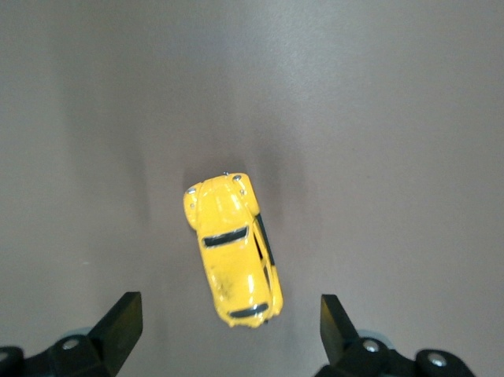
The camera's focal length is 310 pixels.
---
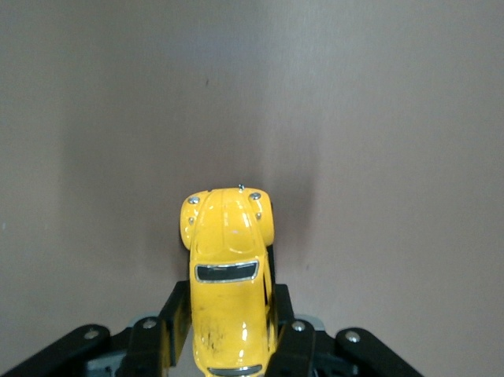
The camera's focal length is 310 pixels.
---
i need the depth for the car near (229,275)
0.131 m
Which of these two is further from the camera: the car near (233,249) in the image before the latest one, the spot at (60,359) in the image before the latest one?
the car near (233,249) in the image before the latest one
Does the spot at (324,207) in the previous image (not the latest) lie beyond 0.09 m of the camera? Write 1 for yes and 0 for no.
1
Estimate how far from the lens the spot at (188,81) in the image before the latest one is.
0.213 m
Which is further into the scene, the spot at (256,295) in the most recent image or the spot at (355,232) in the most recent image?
the spot at (355,232) in the most recent image
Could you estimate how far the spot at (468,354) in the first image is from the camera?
0.222 m
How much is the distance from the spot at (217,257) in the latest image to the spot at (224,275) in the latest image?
0.008 m
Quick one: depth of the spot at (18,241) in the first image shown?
0.222 m
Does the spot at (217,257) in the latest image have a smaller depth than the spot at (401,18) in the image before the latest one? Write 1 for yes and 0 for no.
1
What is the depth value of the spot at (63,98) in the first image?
0.215 m
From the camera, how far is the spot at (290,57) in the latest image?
0.169 m
